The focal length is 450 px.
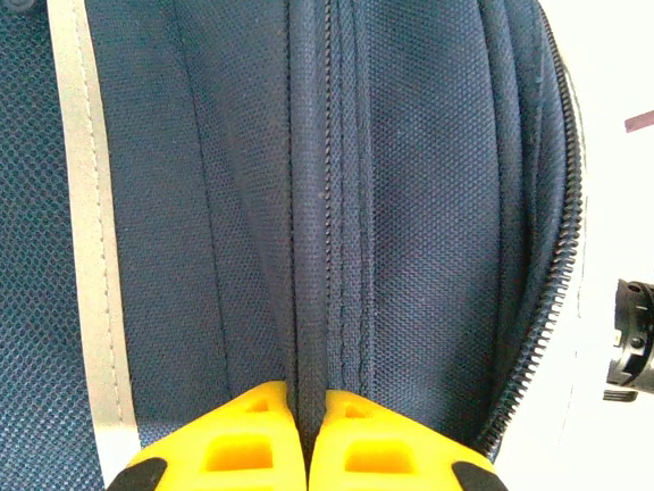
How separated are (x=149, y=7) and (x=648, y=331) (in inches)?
9.65

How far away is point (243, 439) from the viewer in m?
0.071

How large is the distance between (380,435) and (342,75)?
0.067 meters

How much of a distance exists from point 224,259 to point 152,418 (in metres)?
0.044

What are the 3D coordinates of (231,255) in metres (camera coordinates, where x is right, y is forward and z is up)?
(-0.023, 0.105, -0.002)

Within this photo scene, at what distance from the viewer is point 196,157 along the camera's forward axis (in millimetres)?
107

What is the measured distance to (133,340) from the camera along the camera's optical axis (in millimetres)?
108

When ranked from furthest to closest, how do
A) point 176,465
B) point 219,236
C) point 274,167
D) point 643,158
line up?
point 643,158 → point 219,236 → point 274,167 → point 176,465

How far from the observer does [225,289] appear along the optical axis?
0.347ft

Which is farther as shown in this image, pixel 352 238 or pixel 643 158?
pixel 643 158

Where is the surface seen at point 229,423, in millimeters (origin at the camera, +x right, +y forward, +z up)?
(-16, 73, -30)

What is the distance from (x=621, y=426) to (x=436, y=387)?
0.450 metres

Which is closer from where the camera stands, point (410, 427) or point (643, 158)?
point (410, 427)

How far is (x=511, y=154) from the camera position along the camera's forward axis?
10.1 cm

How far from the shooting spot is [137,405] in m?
0.108

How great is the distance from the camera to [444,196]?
0.100 metres

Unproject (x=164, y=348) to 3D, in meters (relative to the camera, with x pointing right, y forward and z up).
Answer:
(-0.040, 0.108, -0.025)

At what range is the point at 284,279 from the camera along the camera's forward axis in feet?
0.270

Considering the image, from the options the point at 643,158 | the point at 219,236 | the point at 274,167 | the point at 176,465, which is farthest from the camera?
the point at 643,158

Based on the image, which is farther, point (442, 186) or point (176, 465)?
point (442, 186)

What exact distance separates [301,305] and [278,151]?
0.028m

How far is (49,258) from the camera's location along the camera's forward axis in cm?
11.1

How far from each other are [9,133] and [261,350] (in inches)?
3.40
